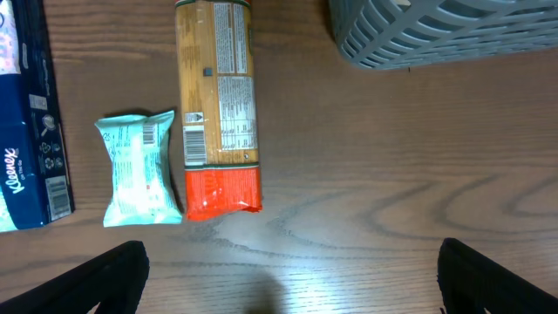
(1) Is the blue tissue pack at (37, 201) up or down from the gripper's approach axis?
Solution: down
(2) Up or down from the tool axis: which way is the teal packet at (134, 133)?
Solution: down
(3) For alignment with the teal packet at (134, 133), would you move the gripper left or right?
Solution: left
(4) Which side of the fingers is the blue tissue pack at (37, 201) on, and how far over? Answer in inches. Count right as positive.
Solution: -9.7
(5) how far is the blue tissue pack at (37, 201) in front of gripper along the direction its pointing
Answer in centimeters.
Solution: 16.3
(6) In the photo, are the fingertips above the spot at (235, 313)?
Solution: yes
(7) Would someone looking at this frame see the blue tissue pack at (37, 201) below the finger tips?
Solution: no
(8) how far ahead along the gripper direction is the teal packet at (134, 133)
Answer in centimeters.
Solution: 21.2
